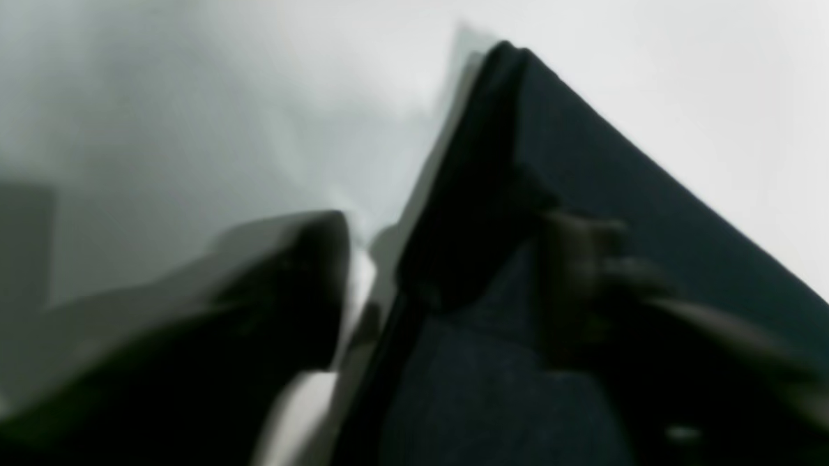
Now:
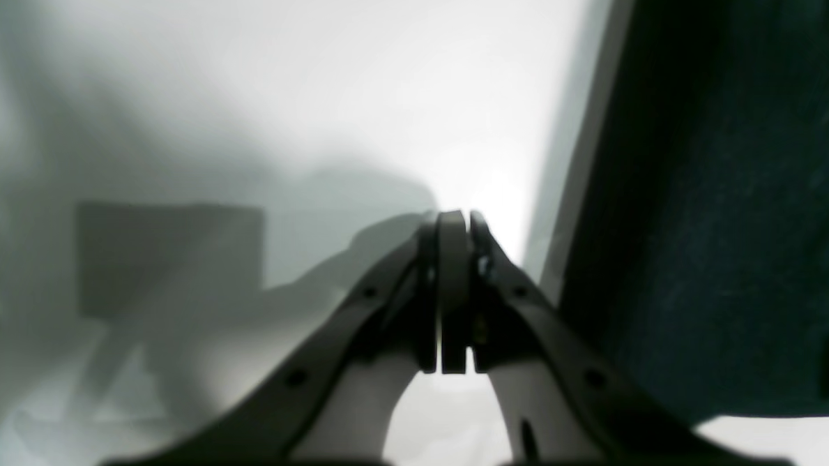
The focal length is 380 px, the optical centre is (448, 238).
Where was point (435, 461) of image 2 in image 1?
out of view
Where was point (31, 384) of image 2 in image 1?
out of view
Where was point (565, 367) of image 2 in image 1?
on the gripper
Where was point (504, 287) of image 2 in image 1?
on the gripper
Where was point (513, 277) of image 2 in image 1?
on the gripper
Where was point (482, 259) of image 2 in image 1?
on the gripper
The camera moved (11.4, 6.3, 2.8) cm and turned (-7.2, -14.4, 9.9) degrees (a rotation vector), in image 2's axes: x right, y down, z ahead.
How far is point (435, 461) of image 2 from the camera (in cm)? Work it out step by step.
Match in image 1: out of view, so can't triangulate
Estimated depth ~ 14.9 cm
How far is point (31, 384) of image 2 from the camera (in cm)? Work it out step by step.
Match in image 1: out of view, so can't triangulate
Estimated depth ~ 11.7 cm
